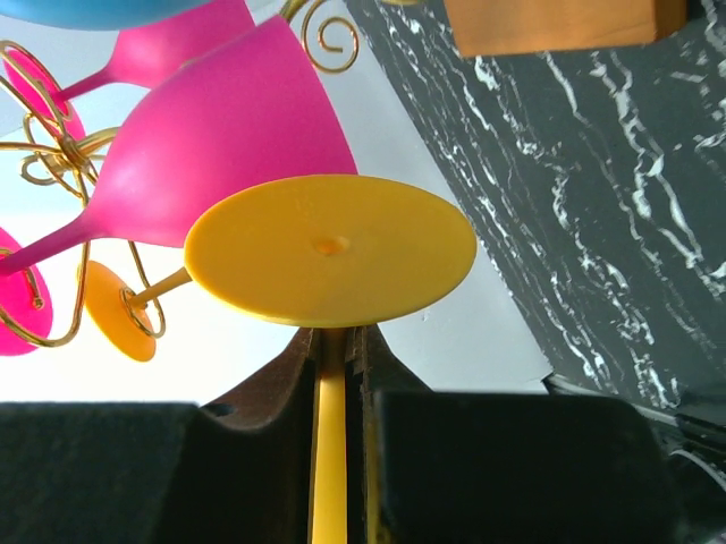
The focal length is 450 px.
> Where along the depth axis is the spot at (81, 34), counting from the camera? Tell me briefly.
Roughly 24.1 inches.
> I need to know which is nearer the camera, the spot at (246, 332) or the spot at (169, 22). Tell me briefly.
The spot at (169, 22), it seems.
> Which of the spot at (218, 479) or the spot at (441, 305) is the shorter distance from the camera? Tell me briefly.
The spot at (218, 479), by the look of it.
